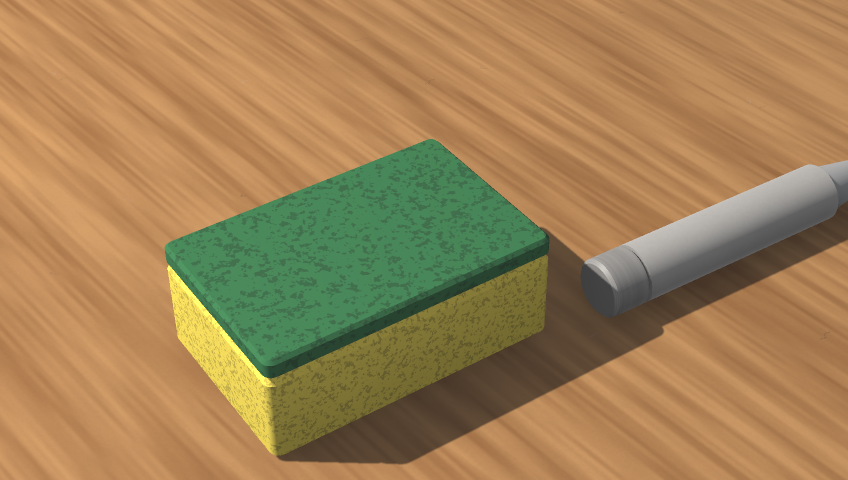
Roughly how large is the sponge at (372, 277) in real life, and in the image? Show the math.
Real size ≈ 9.4 cm
Endpoints: (198, 362), (516, 209)
Size in the image = √((516 − 198)² + (362 − 209)²) = 353 px
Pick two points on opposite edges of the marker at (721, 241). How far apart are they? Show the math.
Real size ≈ 1.7 cm
Endpoints: (707, 208), (731, 262)
Size in the image = √((731 − 707)² + (262 − 208)²) = 59 px
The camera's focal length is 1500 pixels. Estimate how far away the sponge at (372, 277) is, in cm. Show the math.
Distance = focal length × real size / size in the image = 1500 × 9.4 / 353 = 39.9 cm
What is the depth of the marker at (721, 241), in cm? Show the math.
Distance = focal length × real size / size in the image = 1500 × 1.7 / 59 = 43.2 cm
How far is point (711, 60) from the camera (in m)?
0.52
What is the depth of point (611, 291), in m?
0.41
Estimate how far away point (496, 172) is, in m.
0.47
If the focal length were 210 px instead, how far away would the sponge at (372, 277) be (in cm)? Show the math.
Distance = focal length × real size / size in the image = 210 × 9.4 / 353 = 5.6 cm
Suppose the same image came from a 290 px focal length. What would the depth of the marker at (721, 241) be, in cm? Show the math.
Distance = focal length × real size / size in the image = 290 × 1.7 / 59 = 8.4 cm
